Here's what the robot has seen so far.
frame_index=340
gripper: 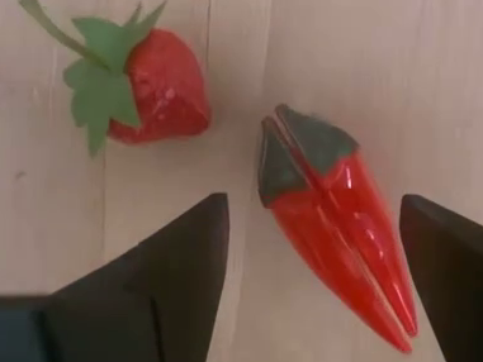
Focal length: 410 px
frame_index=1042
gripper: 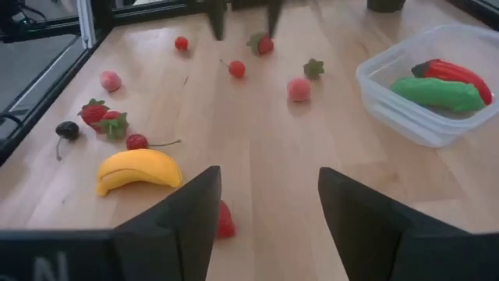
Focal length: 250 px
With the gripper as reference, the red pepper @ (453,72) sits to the right.
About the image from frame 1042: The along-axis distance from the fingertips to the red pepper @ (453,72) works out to 0.201 m.
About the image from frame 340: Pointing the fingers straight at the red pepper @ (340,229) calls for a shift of 0.009 m to the right and 0.003 m down.
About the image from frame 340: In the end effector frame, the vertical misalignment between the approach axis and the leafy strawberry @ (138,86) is 0.037 m up.
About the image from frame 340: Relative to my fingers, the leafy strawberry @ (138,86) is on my left.
